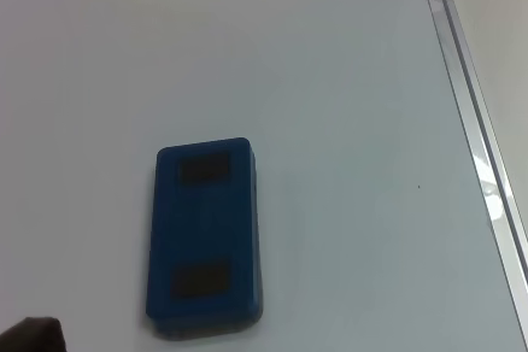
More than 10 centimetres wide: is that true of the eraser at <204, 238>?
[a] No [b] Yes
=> [a] No
